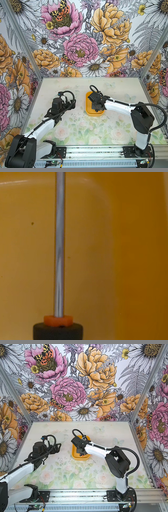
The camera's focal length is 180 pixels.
### Estimate the distance from the camera to pixel (x=58, y=248). Answer in cm. Digits only.
9.7

### Is it pixel (x=100, y=210) or the screwdriver near (x=60, y=228) that's closer to the camera?
screwdriver near (x=60, y=228)

### From this vantage point, how far off is pixel (x=25, y=184), in cm? Digits only.
15.9

### How big is the depth gap between pixel (x=15, y=198) and pixel (x=40, y=331), in cm? Digits only.
7.6

### Checking: how far is pixel (x=120, y=323) from my camera right now, in cm? Digits only.
14.9

### Roughly how far is the screwdriver near (x=60, y=228) from pixel (x=15, y=198) in the actual scene, in cm? Digits only.
8.2

